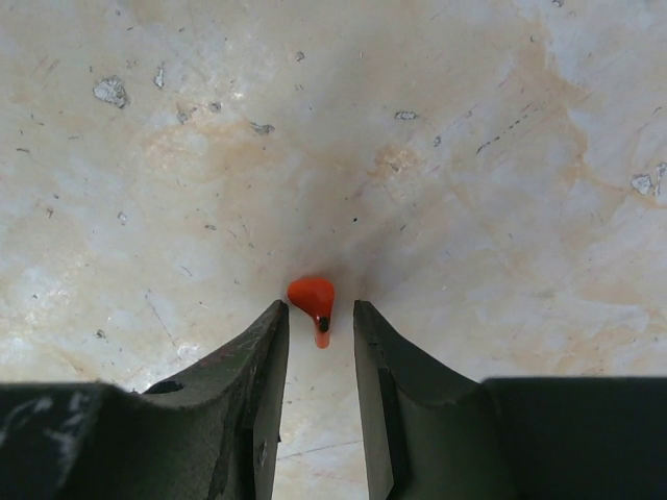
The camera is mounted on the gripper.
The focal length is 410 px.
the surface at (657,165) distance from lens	134 mm
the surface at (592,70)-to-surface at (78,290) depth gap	26 mm
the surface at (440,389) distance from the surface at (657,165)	121 mm
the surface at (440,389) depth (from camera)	71 mm
